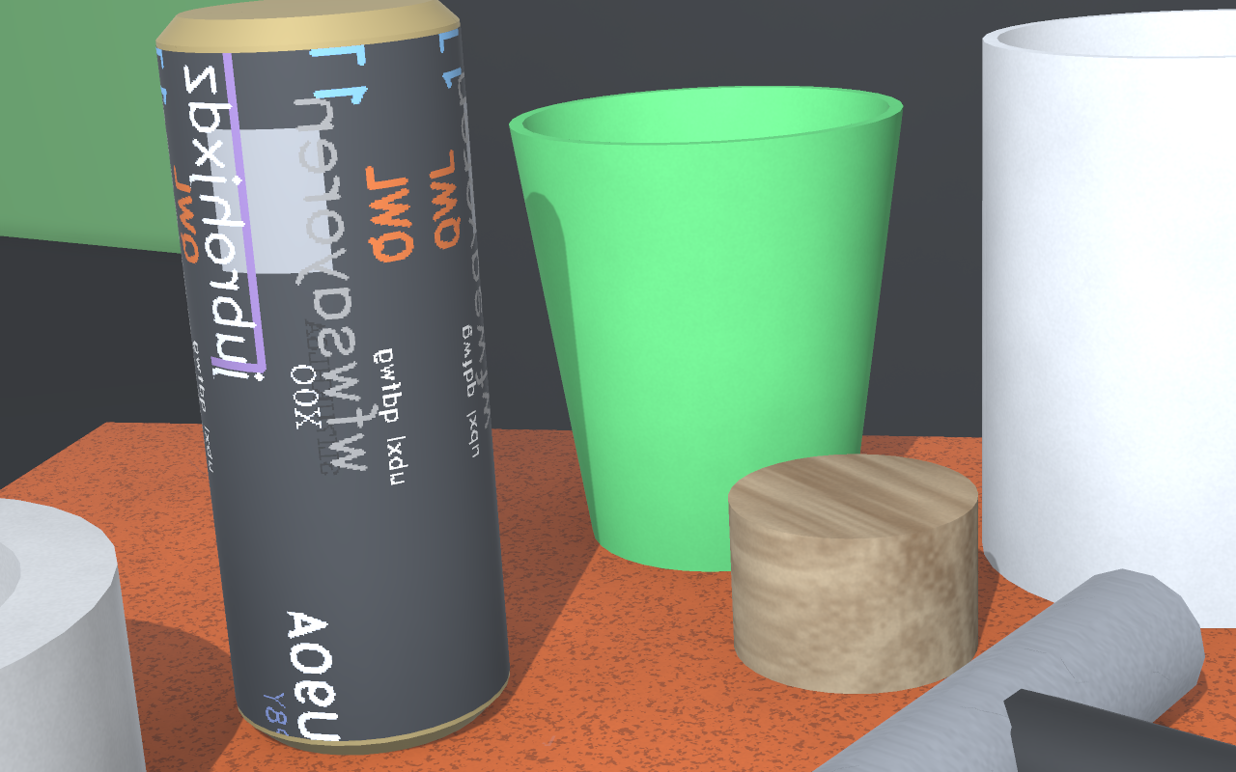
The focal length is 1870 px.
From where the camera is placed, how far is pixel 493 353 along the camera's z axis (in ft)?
2.775

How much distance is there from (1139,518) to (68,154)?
13.010 ft

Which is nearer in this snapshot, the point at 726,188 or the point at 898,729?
the point at 898,729

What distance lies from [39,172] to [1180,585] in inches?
159.67

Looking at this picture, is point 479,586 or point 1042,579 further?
point 1042,579

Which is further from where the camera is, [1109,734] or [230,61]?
[230,61]

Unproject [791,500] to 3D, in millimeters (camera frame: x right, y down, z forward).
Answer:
(34, 23, 370)

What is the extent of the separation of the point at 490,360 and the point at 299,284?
0.533 m

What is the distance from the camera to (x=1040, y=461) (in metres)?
0.388

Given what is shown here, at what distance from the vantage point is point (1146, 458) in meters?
0.371

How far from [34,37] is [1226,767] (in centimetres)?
408.4

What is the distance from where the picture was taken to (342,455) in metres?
0.323

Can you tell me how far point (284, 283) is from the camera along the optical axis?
315 millimetres

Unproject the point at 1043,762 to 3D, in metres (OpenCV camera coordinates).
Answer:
(0.065, 0.057, 0.284)

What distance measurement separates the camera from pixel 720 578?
41.6cm

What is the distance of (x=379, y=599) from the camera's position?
1.088 feet

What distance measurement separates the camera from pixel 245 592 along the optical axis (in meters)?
0.338
